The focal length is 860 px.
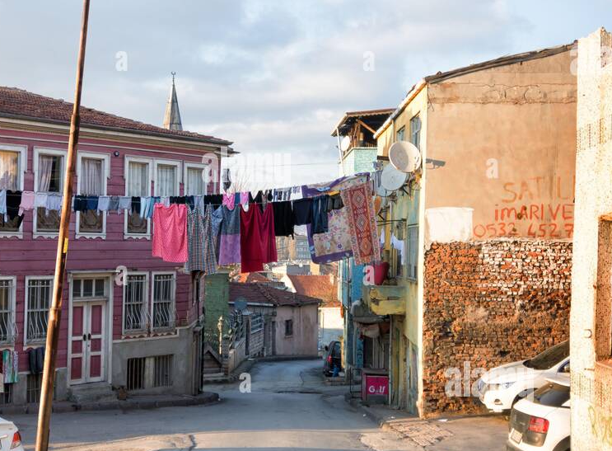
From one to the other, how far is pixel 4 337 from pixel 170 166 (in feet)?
25.3

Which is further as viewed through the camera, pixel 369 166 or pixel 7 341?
pixel 369 166

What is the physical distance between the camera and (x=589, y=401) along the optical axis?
461 inches

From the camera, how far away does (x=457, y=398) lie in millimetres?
20207

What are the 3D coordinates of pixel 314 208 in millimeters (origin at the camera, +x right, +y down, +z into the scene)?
(191, -422, 20904)

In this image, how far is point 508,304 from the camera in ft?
65.4

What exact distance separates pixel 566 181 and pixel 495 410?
17.9ft

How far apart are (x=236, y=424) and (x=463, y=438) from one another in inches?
219

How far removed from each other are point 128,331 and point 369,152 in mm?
15421

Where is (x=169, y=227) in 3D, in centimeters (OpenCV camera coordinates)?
(-352, 4, 2191)

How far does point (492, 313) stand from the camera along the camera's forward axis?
65.5ft

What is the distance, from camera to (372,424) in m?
20.8

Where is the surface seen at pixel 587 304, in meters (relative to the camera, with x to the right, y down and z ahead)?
(3.78, 1.06, 11.90)

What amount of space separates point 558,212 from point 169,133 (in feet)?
42.6

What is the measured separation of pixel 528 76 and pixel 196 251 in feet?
29.6

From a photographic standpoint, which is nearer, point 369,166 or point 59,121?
point 59,121

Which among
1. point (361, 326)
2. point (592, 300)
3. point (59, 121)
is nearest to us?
point (592, 300)

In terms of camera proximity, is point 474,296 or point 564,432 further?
point 474,296

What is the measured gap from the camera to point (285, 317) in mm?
55048

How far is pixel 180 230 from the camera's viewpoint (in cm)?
2181

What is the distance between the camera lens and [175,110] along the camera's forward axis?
5648cm

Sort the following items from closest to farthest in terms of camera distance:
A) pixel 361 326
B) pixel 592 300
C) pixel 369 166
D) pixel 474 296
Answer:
1. pixel 592 300
2. pixel 474 296
3. pixel 361 326
4. pixel 369 166

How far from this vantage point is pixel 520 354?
784 inches
